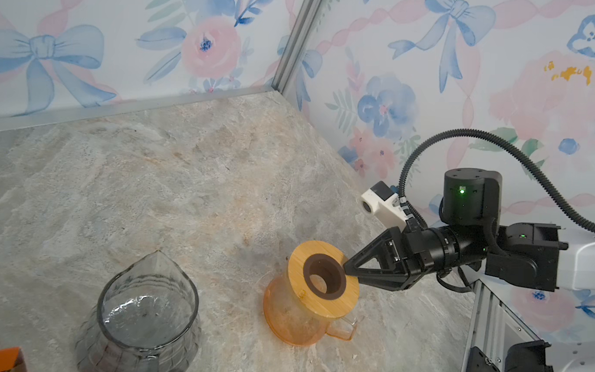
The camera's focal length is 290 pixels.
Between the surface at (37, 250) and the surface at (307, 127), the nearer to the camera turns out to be the surface at (37, 250).
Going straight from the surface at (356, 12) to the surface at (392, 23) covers 92 mm.
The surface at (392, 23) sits 655 mm from the camera.
